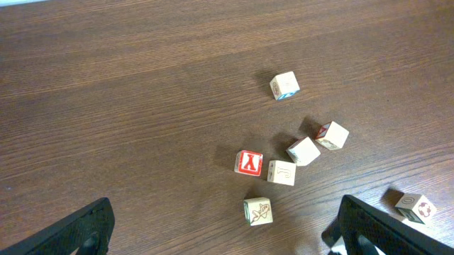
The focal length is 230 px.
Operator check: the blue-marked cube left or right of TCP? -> Right.
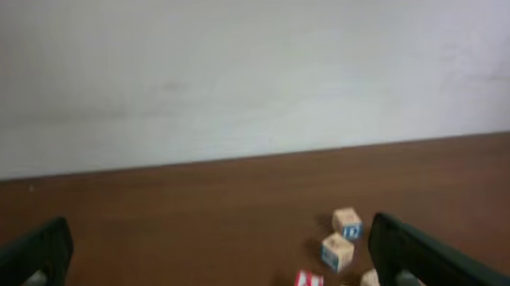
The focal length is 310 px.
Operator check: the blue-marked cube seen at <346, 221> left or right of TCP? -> Right.
